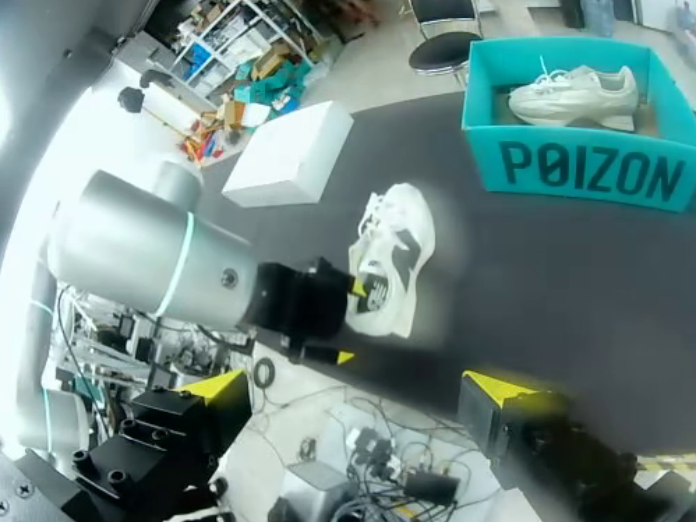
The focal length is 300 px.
- width (the shoe): 12.7 centimeters
- range to the shoebox: 30.2 centimeters
